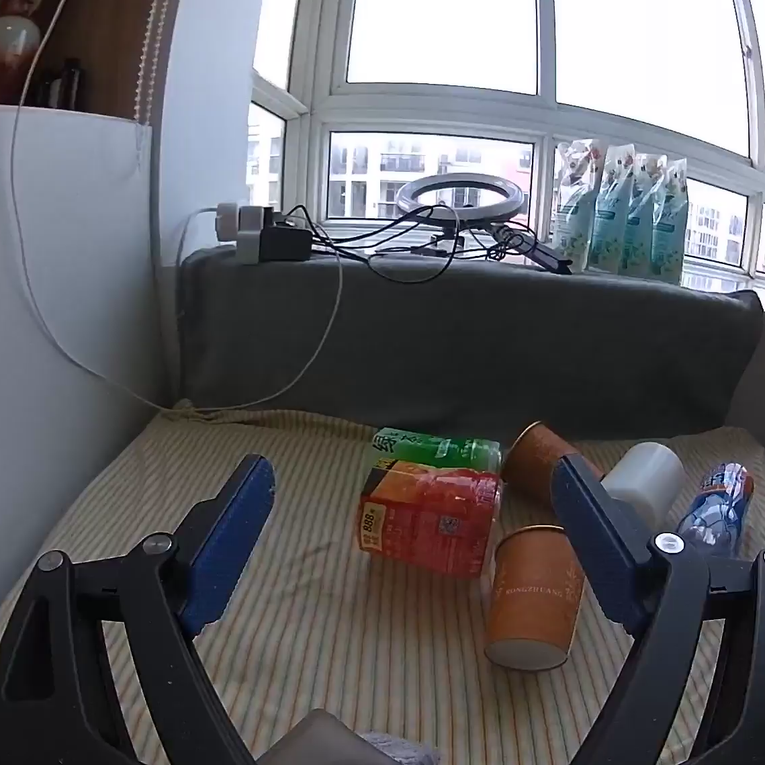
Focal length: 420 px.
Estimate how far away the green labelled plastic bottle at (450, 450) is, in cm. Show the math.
Real span ≈ 11.4 cm
Opposite edges: (371, 446), (500, 453)
Apparent span = √((500 − 371)² + (453 − 446)²) = 129 px
Depth = focal length × real span / apparent span = 420 × 11.4 / 129 = 37.1 cm
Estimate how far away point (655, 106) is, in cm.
103.8
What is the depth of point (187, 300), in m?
0.477
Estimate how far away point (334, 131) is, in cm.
111.8
